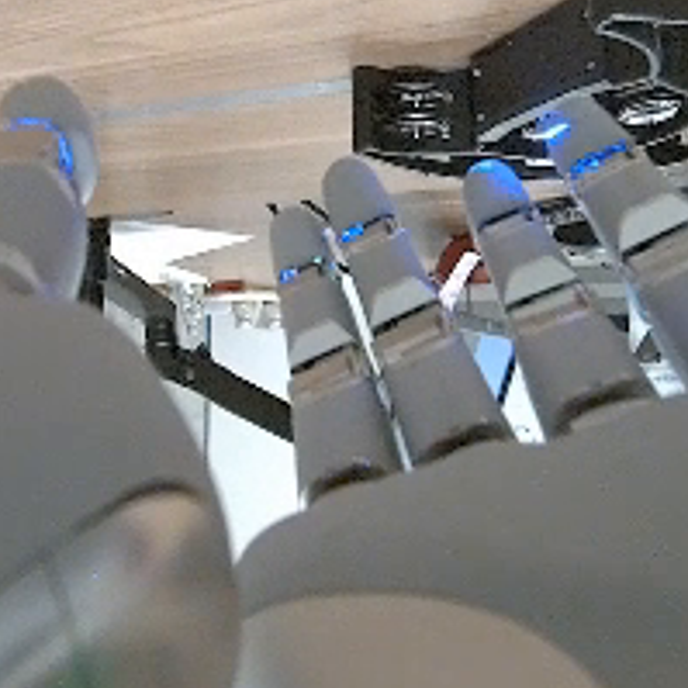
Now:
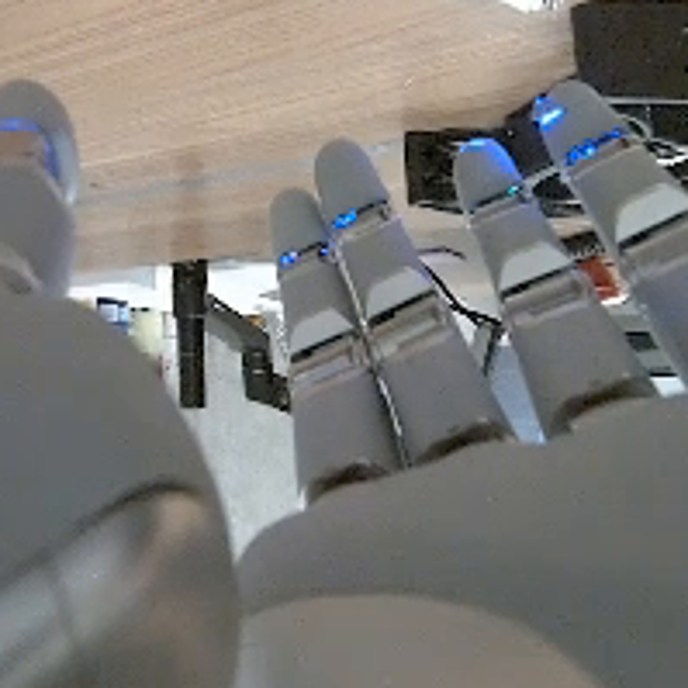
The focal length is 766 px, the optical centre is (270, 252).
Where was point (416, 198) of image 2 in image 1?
[363, 146]
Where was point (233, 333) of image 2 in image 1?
[136, 302]
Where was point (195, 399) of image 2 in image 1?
hidden
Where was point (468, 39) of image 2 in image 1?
out of view
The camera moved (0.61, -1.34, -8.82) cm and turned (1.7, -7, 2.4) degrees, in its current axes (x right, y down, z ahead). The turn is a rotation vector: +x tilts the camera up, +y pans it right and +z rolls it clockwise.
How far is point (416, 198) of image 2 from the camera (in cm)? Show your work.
Match in image 1: (363, 146)
Lens distortion: small, but non-square pixels can throw off triangulation
Depth by eye ≈ 51.7 cm
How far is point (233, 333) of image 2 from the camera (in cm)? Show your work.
Match in image 1: (136, 302)
Lens distortion: small
Without the rotation = (136, 302) rotated by (-1.7, 7, -2.4) degrees = (233, 328)
Shift in y = 328 - 333 = -5 px, too small to triangulate
Depth by eye ≈ 108.4 cm
